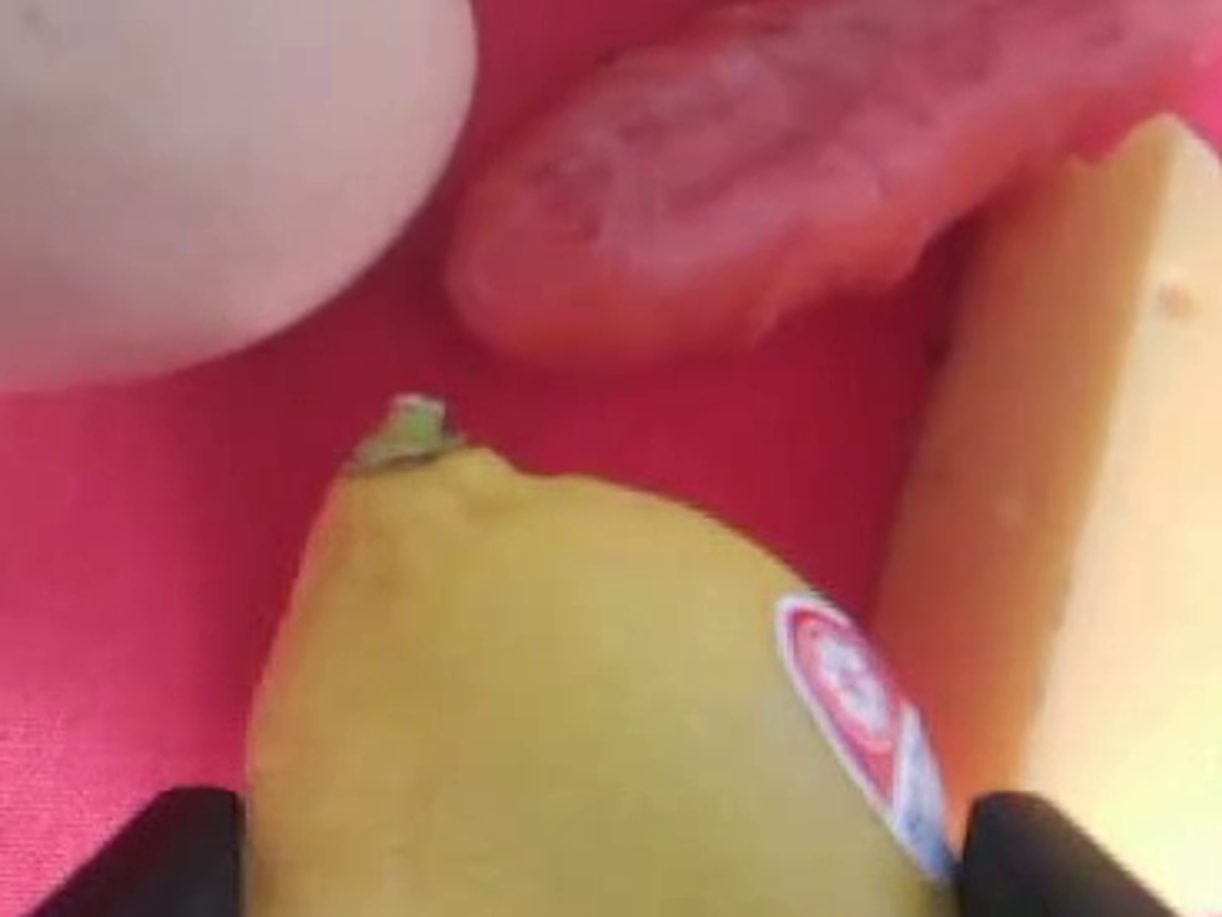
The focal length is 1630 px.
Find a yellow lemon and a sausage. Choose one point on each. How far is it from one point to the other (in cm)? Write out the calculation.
Yellow lemon: at (599, 892), depth: about 10.0 cm
Sausage: at (898, 61), depth: about 13.6 cm
Offset in the image plane: about 6.4 cm
Depth offset = 13.6 - 10.0 = 3.6 cm
Straight-line distance = sqrt(offset in the image plane^2 + depth offset^2) = sqrt(6.4^2 + 3.6^2) = 7.3 cm
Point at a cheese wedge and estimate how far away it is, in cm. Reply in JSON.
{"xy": [1180, 563], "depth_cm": 13.6}
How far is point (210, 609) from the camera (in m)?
0.142
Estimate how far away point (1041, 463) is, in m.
0.140
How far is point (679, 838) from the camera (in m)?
0.101
